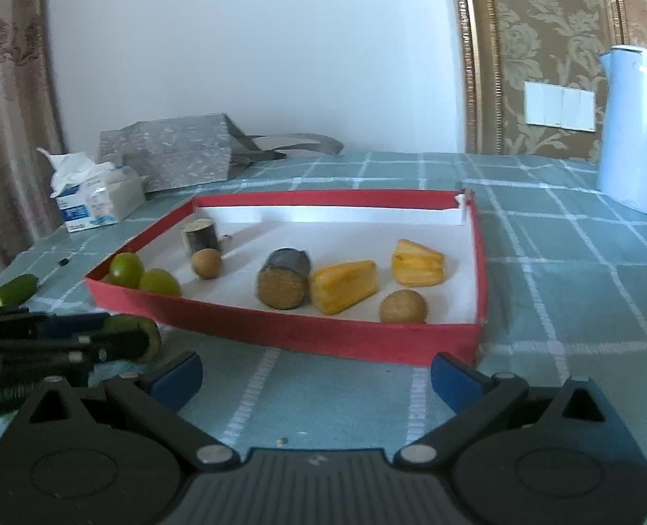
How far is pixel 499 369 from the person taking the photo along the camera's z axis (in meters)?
0.175

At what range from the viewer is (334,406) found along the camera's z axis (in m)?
0.173

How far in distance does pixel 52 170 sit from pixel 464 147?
4.185 ft

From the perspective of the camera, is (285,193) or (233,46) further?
(233,46)

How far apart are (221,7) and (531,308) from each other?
0.902m

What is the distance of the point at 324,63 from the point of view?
27.81 inches

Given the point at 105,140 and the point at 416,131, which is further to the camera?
the point at 416,131

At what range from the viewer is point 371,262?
24.4 centimetres

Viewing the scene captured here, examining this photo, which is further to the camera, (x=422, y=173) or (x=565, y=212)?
(x=422, y=173)

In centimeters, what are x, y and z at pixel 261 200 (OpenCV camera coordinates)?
(-7.0, -7.0, 38.7)

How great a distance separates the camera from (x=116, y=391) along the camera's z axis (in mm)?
72

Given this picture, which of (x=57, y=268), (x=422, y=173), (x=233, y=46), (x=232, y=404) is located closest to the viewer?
(x=232, y=404)

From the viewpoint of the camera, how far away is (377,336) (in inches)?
7.01

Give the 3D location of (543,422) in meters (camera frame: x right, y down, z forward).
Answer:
(0.048, 0.034, 0.058)

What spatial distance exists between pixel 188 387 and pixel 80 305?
264mm

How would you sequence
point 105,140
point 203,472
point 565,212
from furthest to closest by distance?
point 105,140 > point 565,212 > point 203,472

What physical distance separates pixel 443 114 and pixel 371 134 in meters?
0.178

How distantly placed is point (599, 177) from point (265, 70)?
2.413 ft

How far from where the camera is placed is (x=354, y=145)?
79.3 centimetres

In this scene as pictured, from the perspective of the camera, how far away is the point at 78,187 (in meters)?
0.464

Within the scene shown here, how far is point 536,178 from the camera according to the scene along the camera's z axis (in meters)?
0.445

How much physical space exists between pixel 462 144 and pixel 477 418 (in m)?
0.716

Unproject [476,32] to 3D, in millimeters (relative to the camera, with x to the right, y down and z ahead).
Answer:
(299, -447, 518)
